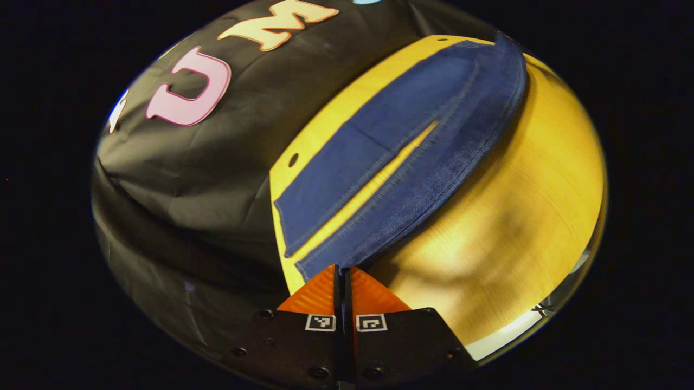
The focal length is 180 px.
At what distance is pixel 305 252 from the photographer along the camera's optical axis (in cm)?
28.8

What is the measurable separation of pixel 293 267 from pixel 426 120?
1.210 ft

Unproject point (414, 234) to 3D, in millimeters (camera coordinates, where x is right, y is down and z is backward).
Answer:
(72, 44, -171)

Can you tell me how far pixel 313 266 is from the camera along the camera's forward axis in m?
0.253

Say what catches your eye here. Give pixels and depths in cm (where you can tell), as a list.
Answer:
- jeans (411, 157)
- black cloth wall (217, 157): 45.0 cm
- cuff (326, 259): 24.0 cm
- desk (521, 216)

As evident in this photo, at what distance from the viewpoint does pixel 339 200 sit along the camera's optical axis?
278mm

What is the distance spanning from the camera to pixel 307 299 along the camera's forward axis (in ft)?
0.271

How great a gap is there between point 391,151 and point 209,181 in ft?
2.037

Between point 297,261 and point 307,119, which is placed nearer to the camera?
point 297,261

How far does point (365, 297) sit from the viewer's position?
3.31 inches

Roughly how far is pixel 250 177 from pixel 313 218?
441 millimetres

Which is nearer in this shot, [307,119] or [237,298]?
[237,298]

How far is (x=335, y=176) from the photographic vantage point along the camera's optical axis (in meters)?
0.308

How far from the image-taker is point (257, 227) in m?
0.717

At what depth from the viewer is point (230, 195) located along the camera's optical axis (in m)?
0.583

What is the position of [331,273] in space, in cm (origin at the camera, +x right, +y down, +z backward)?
(-1.1, 6.2, -11.6)

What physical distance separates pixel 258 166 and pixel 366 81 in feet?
1.643

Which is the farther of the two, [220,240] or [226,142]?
[220,240]
